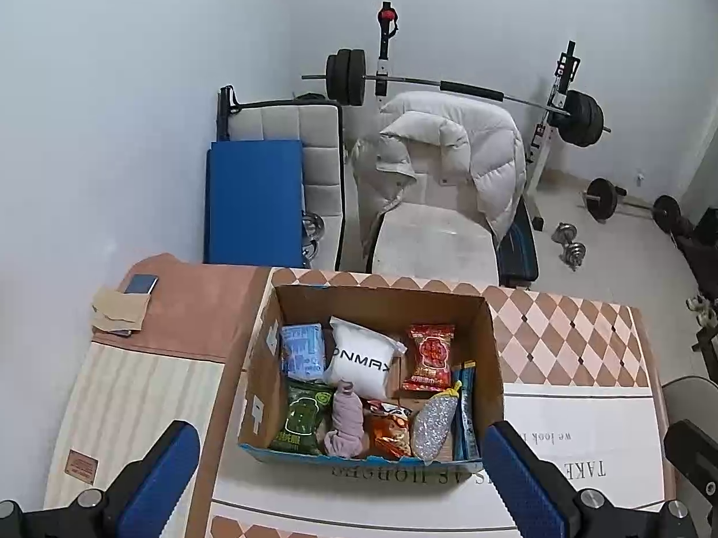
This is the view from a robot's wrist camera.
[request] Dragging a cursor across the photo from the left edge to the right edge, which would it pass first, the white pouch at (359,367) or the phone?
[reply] the phone
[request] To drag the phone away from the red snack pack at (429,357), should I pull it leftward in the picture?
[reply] yes
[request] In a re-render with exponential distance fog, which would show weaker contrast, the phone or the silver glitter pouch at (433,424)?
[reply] the phone
